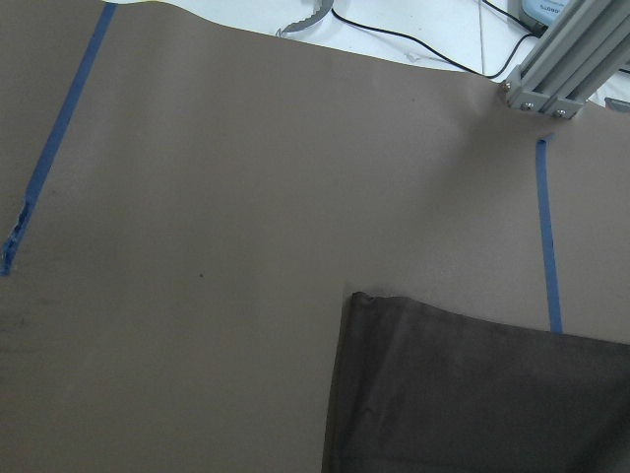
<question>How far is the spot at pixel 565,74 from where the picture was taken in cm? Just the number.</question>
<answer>38.4</answer>
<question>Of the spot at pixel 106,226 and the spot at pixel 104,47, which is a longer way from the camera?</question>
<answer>spot at pixel 104,47</answer>
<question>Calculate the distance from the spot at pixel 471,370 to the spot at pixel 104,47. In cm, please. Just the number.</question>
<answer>38.9</answer>
